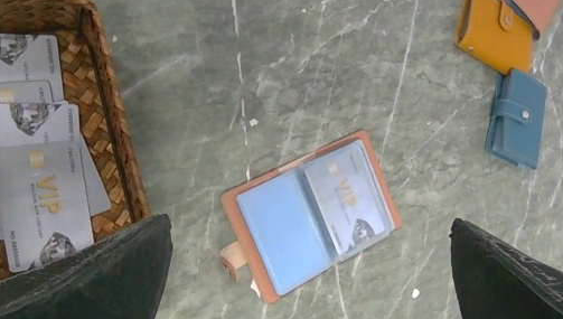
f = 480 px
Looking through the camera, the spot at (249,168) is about 427 mm away.
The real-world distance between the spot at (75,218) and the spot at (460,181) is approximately 388 mm.
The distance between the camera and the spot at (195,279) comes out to 400 mm.
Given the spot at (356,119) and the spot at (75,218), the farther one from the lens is the spot at (356,119).
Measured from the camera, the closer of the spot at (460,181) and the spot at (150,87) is the spot at (150,87).
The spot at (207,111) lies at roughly 416 mm from the camera.
